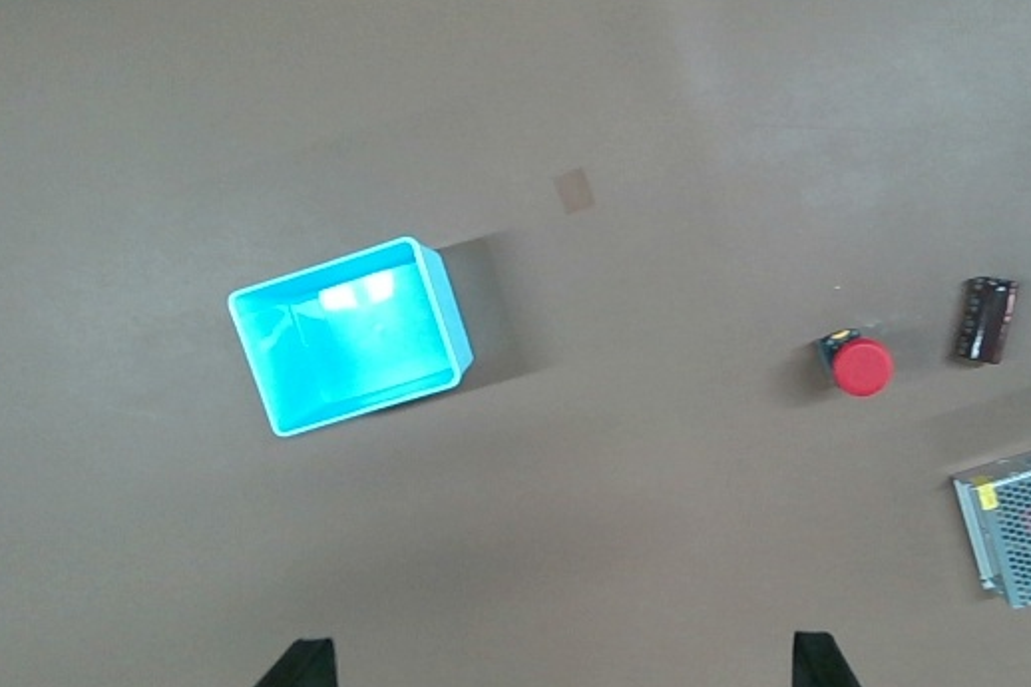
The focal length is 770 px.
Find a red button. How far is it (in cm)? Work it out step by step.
Position in the image: (860, 363)
Edges: (842, 388), (884, 346)
Apparent size = sqrt((884 - 842)^2 + (388 - 346)^2) = 59 px
Actual size: about 4.0 cm
Depth = focal length * actual size / apparent size = 770 * 4.0 / 59 = 52.2 cm
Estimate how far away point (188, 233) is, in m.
0.61
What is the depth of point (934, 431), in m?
0.59
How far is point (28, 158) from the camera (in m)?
0.61
